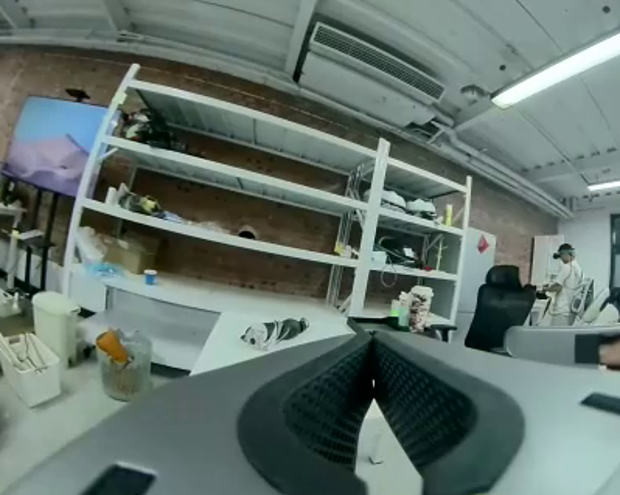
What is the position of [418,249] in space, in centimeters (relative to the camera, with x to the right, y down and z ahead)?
(121.1, 3.7, 245.0)

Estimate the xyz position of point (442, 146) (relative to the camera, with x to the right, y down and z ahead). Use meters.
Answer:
(1.461, -1.142, 2.206)

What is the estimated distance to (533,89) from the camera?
980 millimetres

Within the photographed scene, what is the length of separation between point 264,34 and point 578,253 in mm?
6361

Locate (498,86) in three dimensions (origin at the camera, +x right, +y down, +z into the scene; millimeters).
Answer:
(1708, -1527, 1430)

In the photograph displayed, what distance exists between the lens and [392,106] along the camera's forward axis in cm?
192.0

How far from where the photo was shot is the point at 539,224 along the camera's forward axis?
3.074m

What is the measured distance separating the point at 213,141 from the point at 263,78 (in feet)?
2.562

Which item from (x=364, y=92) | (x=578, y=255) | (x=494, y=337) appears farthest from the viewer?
(x=578, y=255)

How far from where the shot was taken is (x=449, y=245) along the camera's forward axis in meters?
2.003

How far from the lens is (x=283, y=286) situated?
7.145ft

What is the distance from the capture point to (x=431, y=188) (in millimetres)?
2036

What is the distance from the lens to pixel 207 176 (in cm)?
175.8

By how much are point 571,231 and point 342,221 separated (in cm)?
509.6

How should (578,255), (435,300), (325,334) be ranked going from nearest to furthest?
(325,334), (435,300), (578,255)

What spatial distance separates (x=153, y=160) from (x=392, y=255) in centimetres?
196.2

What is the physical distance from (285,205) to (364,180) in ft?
2.689

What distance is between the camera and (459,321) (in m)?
1.890

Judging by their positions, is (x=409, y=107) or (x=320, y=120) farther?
(x=320, y=120)

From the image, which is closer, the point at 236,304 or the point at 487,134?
the point at 236,304

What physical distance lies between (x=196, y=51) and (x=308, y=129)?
5.027 ft

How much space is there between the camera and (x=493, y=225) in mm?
2758
